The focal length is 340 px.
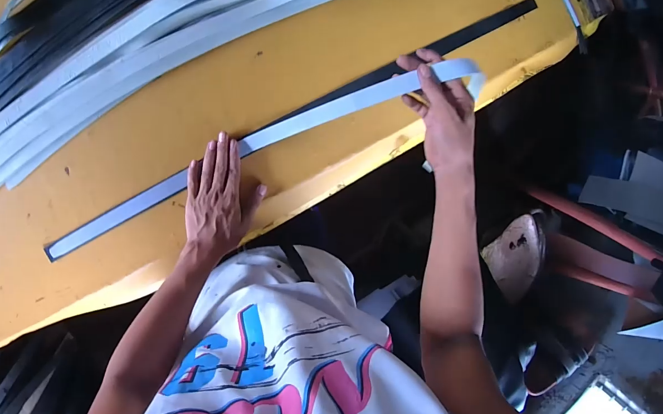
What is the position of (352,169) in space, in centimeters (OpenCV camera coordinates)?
(3.7, -6.4, 58.9)

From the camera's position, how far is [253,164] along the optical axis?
19.90 inches

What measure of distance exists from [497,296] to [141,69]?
3.654 ft

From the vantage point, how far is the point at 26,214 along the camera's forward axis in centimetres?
39.7

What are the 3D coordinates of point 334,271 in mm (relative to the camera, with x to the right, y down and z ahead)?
(6, 105, 561)

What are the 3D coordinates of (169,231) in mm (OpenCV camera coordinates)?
(-249, 40, 488)

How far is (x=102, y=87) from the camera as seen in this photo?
0.40 metres

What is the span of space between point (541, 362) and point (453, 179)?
1153 mm

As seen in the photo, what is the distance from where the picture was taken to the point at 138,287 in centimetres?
49.7

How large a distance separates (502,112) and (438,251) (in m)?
1.36

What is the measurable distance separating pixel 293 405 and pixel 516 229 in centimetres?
112.8

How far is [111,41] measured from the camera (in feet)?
1.28

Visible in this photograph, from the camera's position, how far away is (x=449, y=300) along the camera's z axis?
397 millimetres

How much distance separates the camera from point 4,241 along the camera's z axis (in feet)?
1.26

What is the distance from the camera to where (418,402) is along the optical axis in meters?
0.24

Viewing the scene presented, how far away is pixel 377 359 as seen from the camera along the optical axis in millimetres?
309
